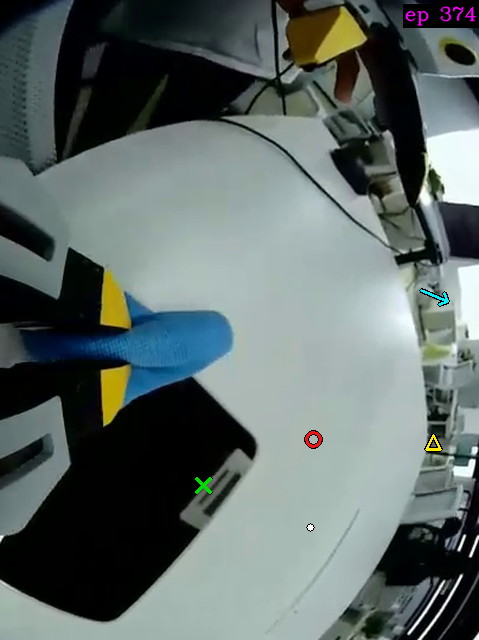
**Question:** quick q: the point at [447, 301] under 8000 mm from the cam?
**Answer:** yes

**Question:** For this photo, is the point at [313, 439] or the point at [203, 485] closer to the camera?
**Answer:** the point at [203, 485]

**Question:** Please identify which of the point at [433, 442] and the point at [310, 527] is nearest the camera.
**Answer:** the point at [310, 527]

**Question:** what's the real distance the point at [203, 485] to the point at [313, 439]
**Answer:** around 132 mm

